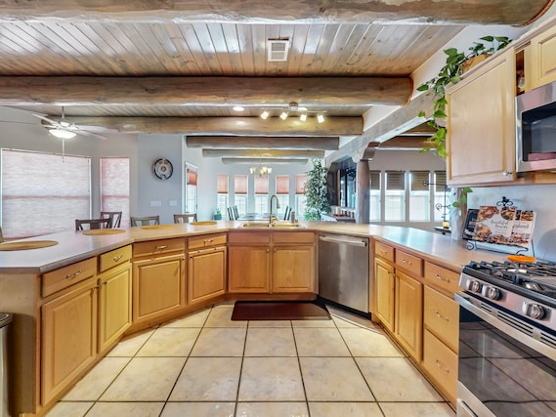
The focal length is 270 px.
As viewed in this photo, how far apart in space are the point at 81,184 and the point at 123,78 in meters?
3.41

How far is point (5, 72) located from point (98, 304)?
9.96ft

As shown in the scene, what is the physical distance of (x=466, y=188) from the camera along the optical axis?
2.06m

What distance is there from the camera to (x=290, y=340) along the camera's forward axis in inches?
95.1

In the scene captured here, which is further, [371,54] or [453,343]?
[371,54]

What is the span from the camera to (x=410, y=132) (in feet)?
16.0

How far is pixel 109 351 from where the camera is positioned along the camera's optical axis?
2.20 meters

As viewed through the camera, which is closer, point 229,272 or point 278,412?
point 278,412

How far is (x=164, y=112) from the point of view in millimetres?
4525

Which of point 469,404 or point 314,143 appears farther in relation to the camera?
point 314,143

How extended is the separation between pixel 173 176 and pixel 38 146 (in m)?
2.33

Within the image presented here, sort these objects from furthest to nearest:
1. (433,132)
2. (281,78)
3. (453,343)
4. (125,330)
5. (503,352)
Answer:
(433,132), (281,78), (125,330), (453,343), (503,352)

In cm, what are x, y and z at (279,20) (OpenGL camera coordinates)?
(1, 119, -170)

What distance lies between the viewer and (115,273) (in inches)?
84.6

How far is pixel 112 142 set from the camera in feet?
18.2

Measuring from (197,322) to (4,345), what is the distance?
1.54 m

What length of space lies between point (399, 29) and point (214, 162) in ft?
24.4

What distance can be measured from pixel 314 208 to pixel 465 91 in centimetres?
573

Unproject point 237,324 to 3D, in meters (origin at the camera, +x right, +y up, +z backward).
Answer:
(-0.41, -1.17, -2.70)

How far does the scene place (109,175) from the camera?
5.63 metres

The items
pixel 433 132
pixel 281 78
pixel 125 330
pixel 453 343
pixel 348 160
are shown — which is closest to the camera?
pixel 453 343

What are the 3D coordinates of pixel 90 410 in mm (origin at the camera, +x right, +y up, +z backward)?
(-1130, -1217, -1598)

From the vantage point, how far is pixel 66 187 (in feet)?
17.1
